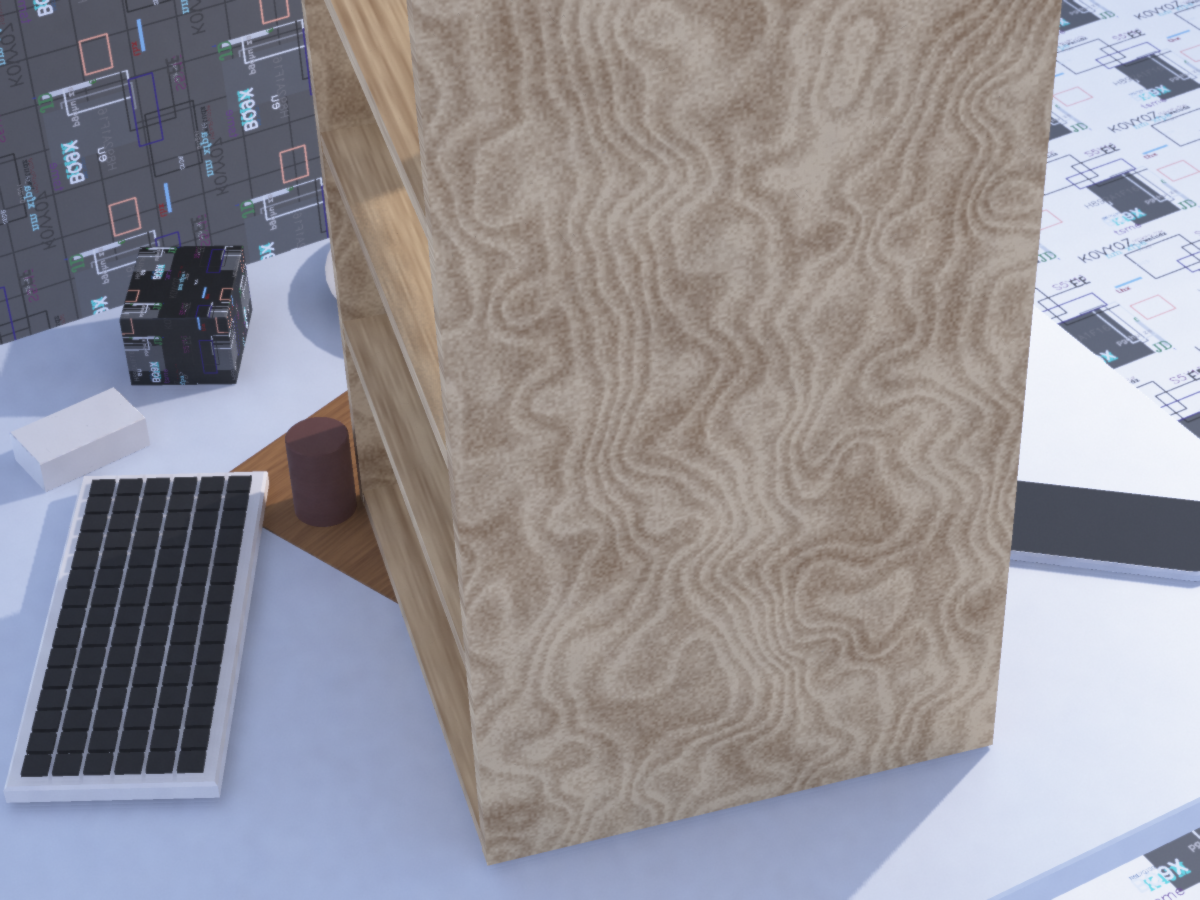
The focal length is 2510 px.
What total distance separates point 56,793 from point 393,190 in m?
0.42

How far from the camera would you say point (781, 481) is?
136.1 cm

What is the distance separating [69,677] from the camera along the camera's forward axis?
5.222 feet

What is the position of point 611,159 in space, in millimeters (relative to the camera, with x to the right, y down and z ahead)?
(6, -139, 1204)

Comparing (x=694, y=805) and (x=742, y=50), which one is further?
(x=694, y=805)

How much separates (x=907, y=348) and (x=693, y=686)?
0.798ft

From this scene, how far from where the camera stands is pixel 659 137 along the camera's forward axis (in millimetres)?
1204

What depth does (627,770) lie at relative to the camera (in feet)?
4.80

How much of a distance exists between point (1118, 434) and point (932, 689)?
36.4 centimetres

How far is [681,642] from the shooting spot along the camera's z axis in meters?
1.41

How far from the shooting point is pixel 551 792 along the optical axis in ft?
4.78

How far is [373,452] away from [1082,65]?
238.7cm

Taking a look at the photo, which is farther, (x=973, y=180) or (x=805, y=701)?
(x=805, y=701)

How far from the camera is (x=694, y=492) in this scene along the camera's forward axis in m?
1.35

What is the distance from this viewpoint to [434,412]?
132.8cm

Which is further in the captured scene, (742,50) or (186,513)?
(186,513)

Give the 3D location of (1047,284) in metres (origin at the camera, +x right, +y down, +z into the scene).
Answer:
(0.605, -0.224, 3.399)

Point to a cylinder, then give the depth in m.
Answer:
[321, 471], 1.692 m

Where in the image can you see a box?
(186, 315)
